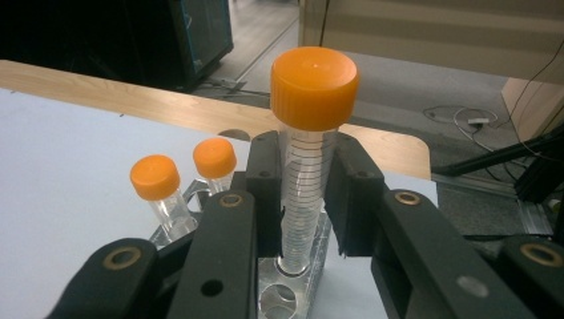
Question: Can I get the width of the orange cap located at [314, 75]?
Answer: 1.9 centimeters

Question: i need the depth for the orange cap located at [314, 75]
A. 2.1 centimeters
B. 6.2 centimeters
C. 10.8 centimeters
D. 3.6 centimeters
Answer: B

